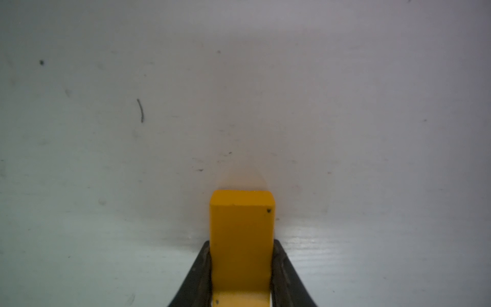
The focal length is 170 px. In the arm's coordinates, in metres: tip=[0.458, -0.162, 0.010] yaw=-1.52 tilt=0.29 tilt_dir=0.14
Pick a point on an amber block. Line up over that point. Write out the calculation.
Amber block: pixel (242, 225)
Spot straight below the gripper: (243, 248)
Gap right in the picture: about 0.000 m
Gap up in the picture: about 0.023 m
Picture right, in the arm's axes = (cos(yaw), sin(yaw)) = (cos(-1.52), sin(-1.52)) = (0.051, -0.999)
Picture up, in the arm's axes = (-sin(yaw), cos(yaw)) = (0.999, 0.051)
Move = gap right * picture right + gap up * picture up = 0.000 * (0.051, -0.999) + 0.023 * (0.999, 0.051) = (0.023, 0.001) m
Goal = tip + move = (0.458, -0.162) + (0.023, 0.001) = (0.481, -0.161) m
Distance to move = sqrt(0.023^2 + 0.001^2) = 0.023 m
Already lined up (within 0.02 m)? 0.023 >= 0.02, so no
